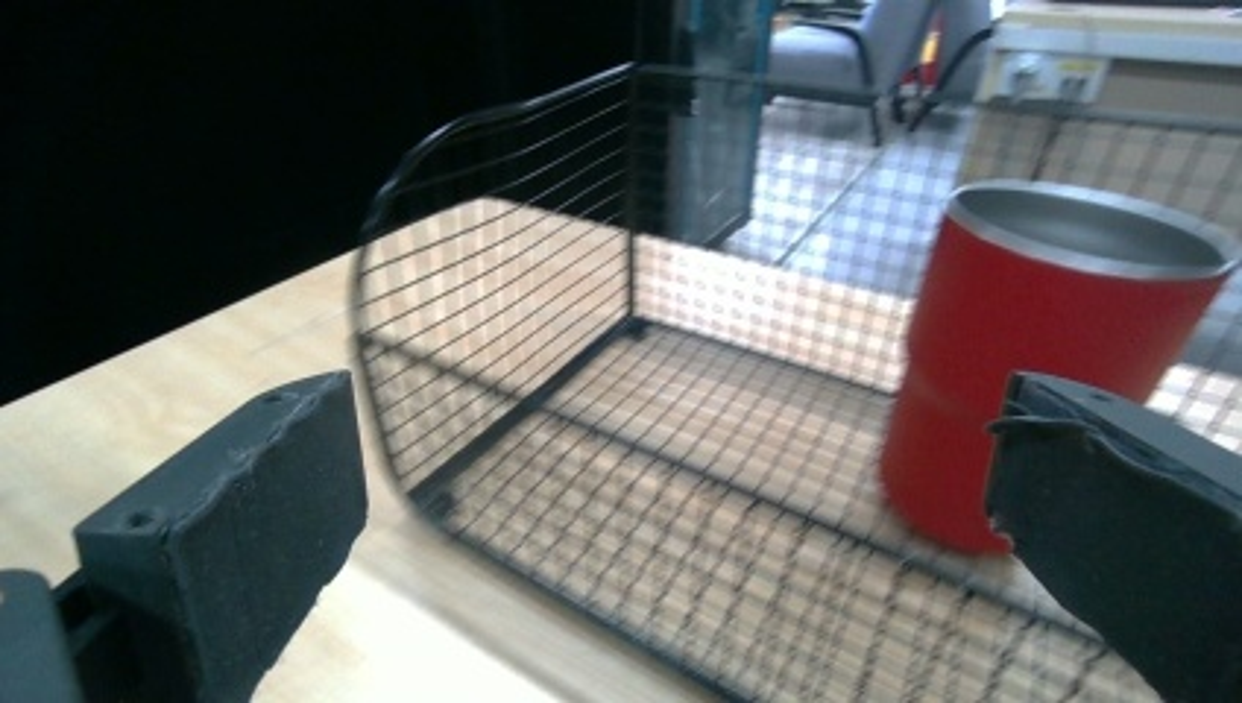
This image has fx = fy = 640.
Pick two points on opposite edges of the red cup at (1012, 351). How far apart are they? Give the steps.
Real size ≈ 15.0 cm
Endpoints: (902, 516), (1117, 198)
Size in pixels = √((1117 - 902)² + (516 - 198)²) = 384 px
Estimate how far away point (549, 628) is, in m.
0.245
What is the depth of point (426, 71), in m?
1.342
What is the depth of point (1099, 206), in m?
0.245
